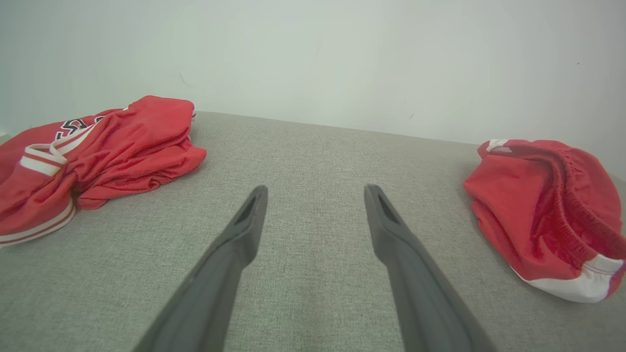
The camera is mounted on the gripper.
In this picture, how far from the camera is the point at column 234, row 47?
Approx. 20.9 inches.
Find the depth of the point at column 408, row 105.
Approx. 24.0 inches.
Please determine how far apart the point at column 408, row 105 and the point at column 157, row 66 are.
Approx. 24.5 inches.
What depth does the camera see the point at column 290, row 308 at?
Approx. 6.9 inches.
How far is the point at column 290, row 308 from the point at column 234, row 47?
Approx. 22.3 inches.
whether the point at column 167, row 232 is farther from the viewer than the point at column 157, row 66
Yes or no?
No.
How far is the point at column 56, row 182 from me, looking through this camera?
Approx. 7.8 inches.
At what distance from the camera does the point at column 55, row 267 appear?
Approx. 7.0 inches.
